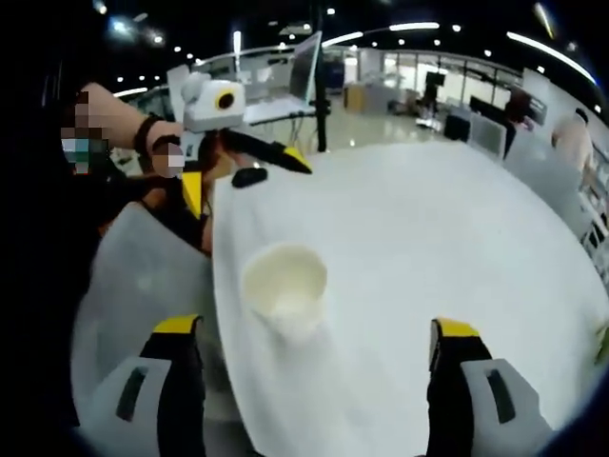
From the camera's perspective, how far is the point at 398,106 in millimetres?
4299

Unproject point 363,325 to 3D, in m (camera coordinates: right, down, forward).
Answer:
(0.061, 0.118, 0.233)

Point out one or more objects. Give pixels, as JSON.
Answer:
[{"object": "cup", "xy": [284, 286]}]

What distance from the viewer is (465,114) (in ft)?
9.284

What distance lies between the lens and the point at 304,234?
0.355 metres

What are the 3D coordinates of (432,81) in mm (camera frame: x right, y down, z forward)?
(2618, -3362, 2986)

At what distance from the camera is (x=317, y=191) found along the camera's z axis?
0.455 meters

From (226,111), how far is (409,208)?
15.10 inches

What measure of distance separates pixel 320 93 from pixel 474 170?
25.21 inches

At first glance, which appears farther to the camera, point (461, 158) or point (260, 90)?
point (260, 90)

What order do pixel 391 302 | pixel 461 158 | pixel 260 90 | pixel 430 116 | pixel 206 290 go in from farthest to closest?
pixel 260 90 → pixel 430 116 → pixel 461 158 → pixel 206 290 → pixel 391 302

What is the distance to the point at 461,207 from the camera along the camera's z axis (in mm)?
403

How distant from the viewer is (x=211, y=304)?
0.282m

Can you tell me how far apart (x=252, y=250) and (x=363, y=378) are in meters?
0.259

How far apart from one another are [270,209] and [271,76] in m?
6.144

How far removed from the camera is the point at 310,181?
49.1cm

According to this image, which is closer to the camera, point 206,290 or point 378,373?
point 378,373

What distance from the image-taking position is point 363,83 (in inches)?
163.66
